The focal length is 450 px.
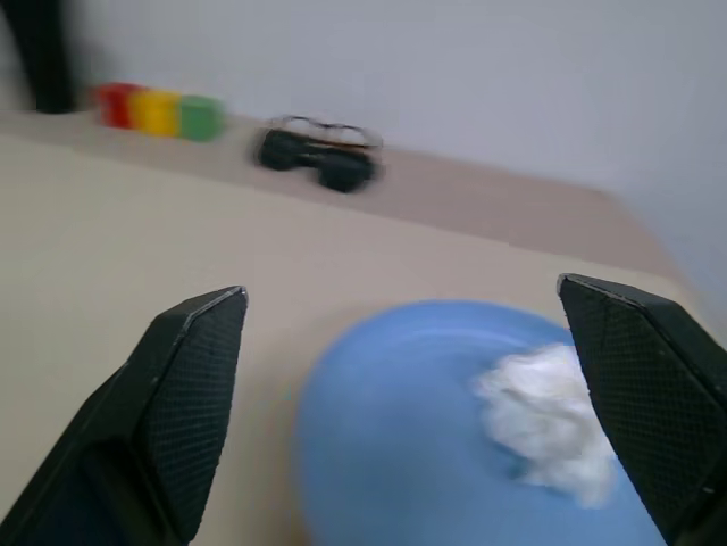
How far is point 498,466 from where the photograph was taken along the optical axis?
0.206 meters

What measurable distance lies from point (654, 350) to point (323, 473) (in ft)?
0.451

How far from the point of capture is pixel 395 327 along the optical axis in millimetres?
246

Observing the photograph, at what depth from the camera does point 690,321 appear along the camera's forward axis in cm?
7.0

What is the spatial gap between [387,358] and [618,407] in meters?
0.162

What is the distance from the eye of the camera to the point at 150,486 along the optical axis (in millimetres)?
61

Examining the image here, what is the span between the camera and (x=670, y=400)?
6.6 cm

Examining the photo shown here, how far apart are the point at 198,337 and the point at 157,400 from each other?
0.015m

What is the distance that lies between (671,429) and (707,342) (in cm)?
1.4

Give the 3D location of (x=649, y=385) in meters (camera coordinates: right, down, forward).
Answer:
(0.046, 0.018, 0.071)

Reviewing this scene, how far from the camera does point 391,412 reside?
0.711ft

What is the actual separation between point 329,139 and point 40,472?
52.2 centimetres

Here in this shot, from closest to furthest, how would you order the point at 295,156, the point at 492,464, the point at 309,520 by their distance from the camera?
1. the point at 309,520
2. the point at 492,464
3. the point at 295,156

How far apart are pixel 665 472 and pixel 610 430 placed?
1.4 centimetres

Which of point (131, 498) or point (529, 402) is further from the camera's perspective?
point (529, 402)

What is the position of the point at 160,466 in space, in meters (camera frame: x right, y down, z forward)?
(-0.028, 0.027, 0.061)

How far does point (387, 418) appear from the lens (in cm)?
21.4

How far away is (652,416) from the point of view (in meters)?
0.071

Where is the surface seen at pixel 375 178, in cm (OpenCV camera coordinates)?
(1.5, -10.0, 47.5)

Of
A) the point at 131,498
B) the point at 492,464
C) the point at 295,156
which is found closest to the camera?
the point at 131,498

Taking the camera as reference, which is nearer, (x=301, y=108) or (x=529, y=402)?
(x=529, y=402)

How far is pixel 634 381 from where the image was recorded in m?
0.075

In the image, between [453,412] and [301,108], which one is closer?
[453,412]
